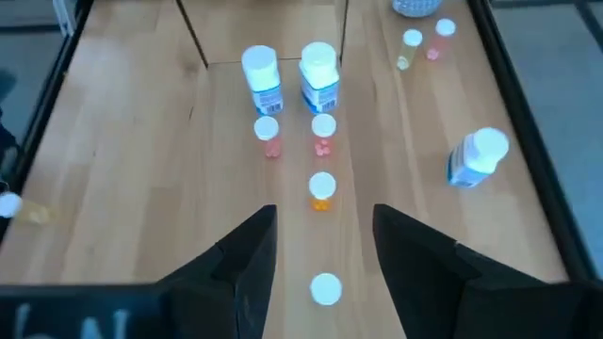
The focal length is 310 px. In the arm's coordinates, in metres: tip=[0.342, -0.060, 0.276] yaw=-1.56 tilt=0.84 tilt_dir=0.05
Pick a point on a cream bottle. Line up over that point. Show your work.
Cream bottle: pixel (326, 289)
Where the gripper would land: (321, 281)
Offset right in the picture: about 0.004 m
Offset up in the picture: about -0.006 m
Picture right, in the arm's axes = (cos(yaw), sin(yaw)) = (cos(-1.56), sin(-1.56)) = (0.011, -1.000)
Picture up, in the arm's axes = (-sin(yaw), cos(yaw)) = (1.000, 0.011)
Move = offset right * picture right + offset up * picture up = 0.004 * (0.011, -1.000) + (-0.006) * (1.000, 0.011) = (-0.006, -0.004) m
New position = tip + move = (0.342, -0.060) + (-0.006, -0.004) = (0.336, -0.064) m
Distance to move = sqrt((-0.006)^2 + (-0.004)^2) = 0.007 m
Lined up already (within 0.02 m)? 0.007 < 0.02, so yes
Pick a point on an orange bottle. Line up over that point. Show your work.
Orange bottle: pixel (321, 191)
Where the gripper would land: (321, 281)
Offset right in the picture: about 0.003 m
Offset up in the picture: about 0.085 m
Picture right, in the arm's axes = (cos(yaw), sin(yaw)) = (cos(-1.56), sin(-1.56)) = (0.011, -1.000)
Picture up, in the arm's axes = (-sin(yaw), cos(yaw)) = (1.000, 0.011)
Move = offset right * picture right + offset up * picture up = 0.003 * (0.011, -1.000) + 0.085 * (1.000, 0.011) = (0.085, -0.002) m
New position = tip + move = (0.342, -0.060) + (0.085, -0.002) = (0.427, -0.062) m
Distance to move = sqrt(0.085^2 + (-0.002)^2) = 0.085 m
Lined up already (within 0.02 m)? 0.085 >= 0.02, so no
